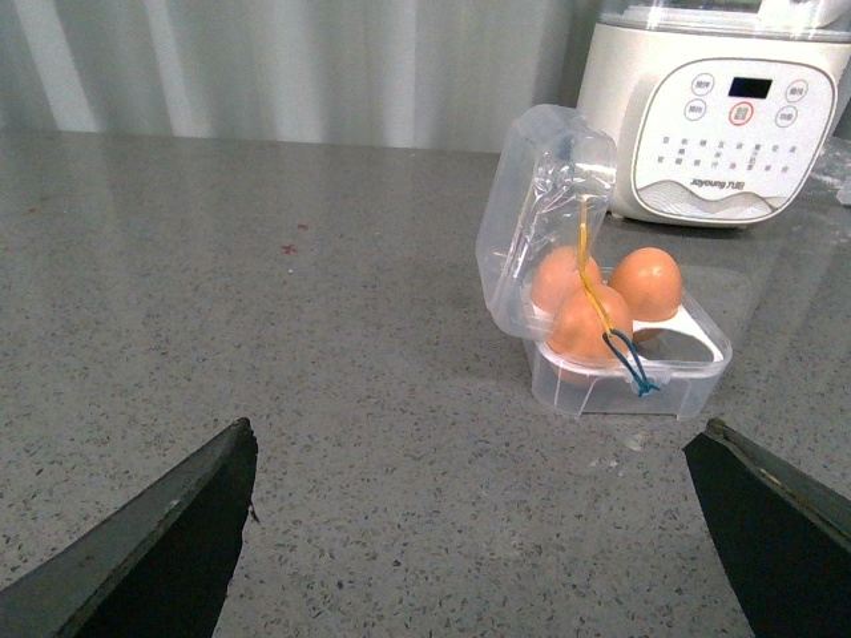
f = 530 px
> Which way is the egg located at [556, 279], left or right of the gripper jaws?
right
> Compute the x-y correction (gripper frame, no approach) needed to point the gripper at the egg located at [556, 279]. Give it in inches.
1.9 inches to the right, 1.2 inches down
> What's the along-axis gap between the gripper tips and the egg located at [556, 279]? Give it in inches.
5.3 inches
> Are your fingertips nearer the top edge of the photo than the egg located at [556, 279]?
no
